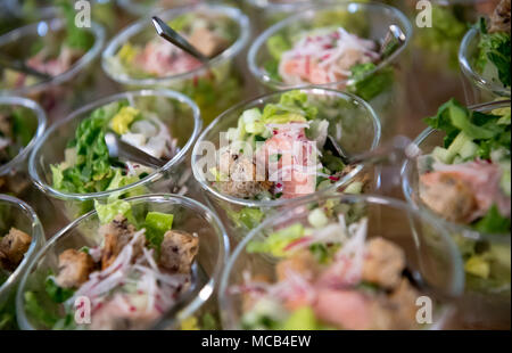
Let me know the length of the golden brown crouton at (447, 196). 0.9 in.
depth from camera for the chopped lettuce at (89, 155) 14.7 in.
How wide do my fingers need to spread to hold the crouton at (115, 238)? 0.7 in.
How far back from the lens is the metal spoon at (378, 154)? 11.7 in.
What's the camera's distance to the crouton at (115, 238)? 12.2 in.
